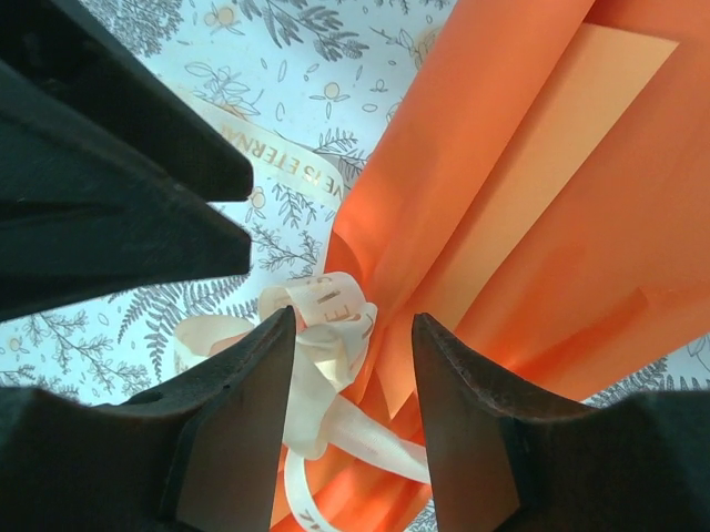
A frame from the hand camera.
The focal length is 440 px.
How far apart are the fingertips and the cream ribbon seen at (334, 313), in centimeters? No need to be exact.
1 centimeter.
